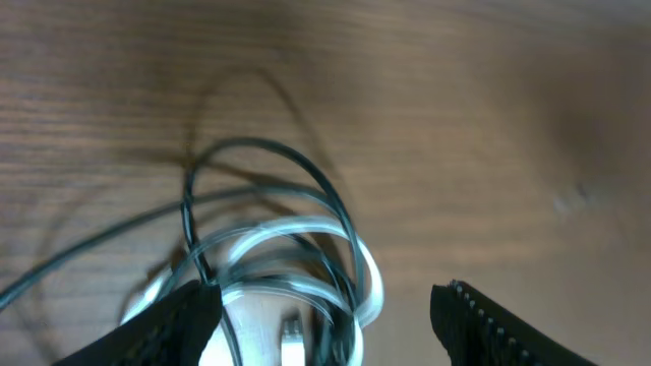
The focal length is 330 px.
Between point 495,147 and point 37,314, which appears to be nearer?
point 37,314

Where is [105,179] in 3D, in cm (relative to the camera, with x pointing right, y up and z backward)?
(-11.1, 0.2, -16.4)

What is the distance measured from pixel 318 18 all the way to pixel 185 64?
0.275 ft

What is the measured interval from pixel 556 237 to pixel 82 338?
359 mm

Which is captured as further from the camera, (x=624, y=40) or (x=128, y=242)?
(x=624, y=40)

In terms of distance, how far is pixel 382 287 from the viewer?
230mm

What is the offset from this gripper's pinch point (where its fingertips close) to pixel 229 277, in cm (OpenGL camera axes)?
(-5.6, -2.0, -9.4)

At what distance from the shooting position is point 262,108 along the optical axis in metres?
0.191

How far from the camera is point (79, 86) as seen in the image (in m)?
0.158

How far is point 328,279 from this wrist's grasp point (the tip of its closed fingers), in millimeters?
122

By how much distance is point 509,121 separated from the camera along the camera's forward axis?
26.7 centimetres

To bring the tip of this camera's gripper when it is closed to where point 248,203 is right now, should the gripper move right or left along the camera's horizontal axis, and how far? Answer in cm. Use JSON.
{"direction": "left", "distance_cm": 4.5}

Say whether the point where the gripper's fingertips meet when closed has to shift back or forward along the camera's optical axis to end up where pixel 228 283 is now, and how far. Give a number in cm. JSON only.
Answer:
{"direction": "forward", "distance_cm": 9.3}

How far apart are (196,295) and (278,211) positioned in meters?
0.107

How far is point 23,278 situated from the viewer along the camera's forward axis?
0.505ft

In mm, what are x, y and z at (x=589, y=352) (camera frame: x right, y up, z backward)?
(263, -170, -329)

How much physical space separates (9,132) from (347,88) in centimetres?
17.3

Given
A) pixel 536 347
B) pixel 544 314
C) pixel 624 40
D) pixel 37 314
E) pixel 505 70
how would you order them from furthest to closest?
pixel 624 40
pixel 544 314
pixel 505 70
pixel 37 314
pixel 536 347

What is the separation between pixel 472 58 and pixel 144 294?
10.54 inches

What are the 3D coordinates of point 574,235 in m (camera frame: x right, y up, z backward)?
(0.232, -0.049, -0.308)

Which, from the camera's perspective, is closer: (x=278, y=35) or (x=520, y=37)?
(x=278, y=35)

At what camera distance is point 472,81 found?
25.0cm

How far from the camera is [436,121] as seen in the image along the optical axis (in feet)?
0.786

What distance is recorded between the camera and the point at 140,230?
0.171 metres

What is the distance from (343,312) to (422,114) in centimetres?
14.5

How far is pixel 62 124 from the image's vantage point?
0.512 ft

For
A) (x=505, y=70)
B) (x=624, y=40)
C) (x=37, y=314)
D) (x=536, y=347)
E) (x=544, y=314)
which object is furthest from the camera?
(x=624, y=40)
